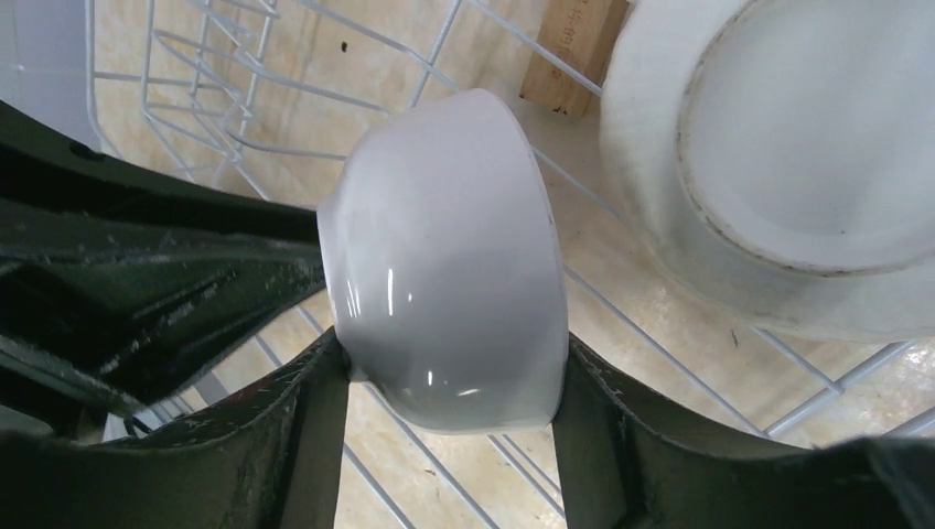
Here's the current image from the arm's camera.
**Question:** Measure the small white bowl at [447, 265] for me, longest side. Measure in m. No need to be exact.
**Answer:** 0.09 m

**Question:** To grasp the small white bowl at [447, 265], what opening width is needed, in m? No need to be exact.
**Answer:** 0.06 m

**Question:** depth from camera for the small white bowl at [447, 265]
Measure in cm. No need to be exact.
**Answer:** 11 cm

